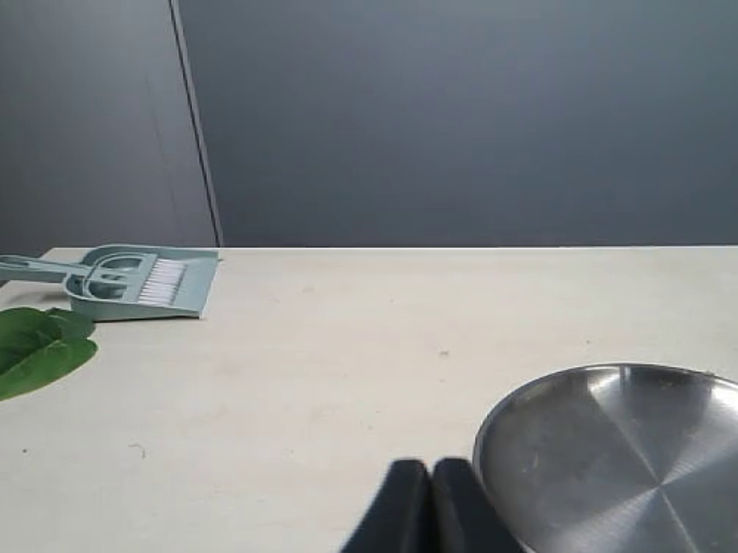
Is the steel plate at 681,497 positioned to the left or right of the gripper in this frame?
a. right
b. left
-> a.
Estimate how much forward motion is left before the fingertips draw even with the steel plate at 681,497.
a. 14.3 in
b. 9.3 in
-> b.
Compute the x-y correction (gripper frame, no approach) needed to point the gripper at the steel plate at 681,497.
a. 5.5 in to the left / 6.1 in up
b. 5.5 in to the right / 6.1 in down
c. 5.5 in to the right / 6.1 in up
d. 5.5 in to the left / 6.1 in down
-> b.
